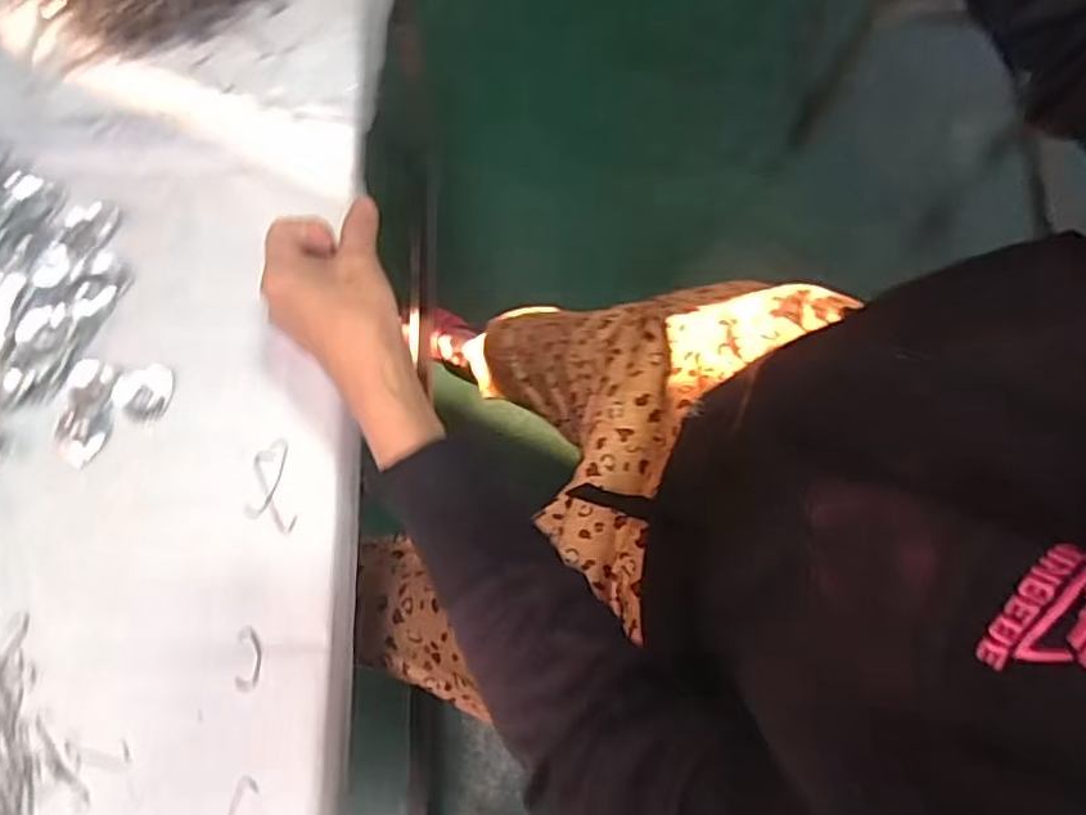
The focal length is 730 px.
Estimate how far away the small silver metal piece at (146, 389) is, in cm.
48.1
